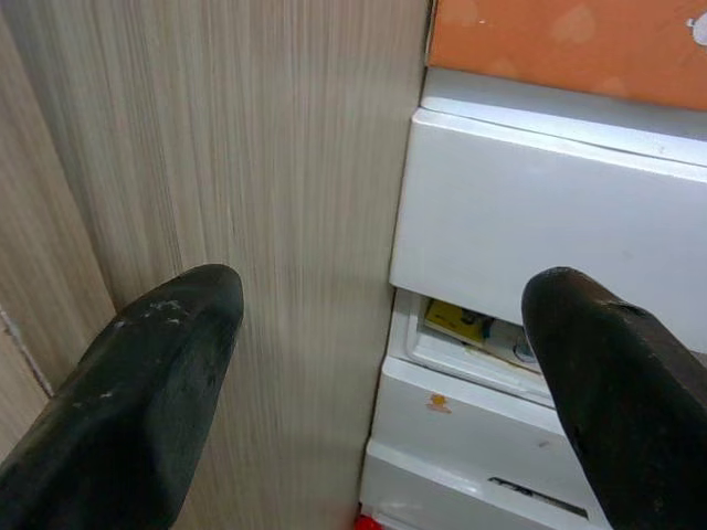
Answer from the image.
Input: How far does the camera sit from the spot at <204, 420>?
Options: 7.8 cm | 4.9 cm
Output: 7.8 cm
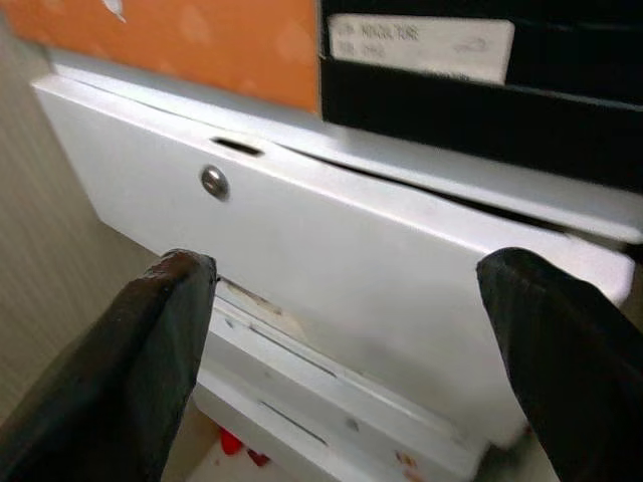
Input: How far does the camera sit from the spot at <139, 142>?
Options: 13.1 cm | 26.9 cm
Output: 26.9 cm
